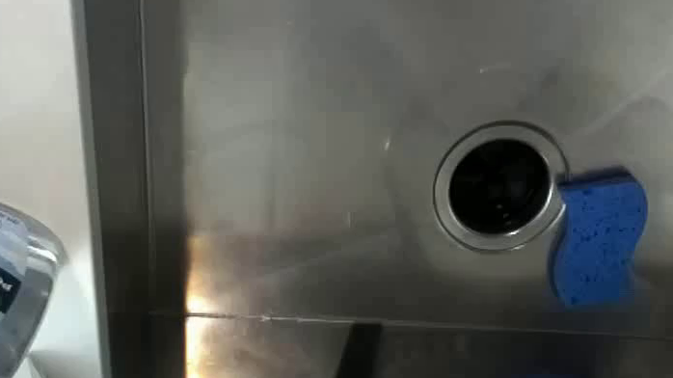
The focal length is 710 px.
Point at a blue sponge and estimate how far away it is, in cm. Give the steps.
Pixel: (607, 202)
Opposite edges: (562, 236), (636, 244)
Span in the image = √((636 − 562)² + (244 − 236)²) = 74 px
Actual span ≈ 6.3 cm
Depth = focal length × actual span / span in the image = 710 × 6.3 / 74 = 60.4 cm
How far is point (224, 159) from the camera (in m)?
0.499
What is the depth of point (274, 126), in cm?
49.3
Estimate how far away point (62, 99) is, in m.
0.350
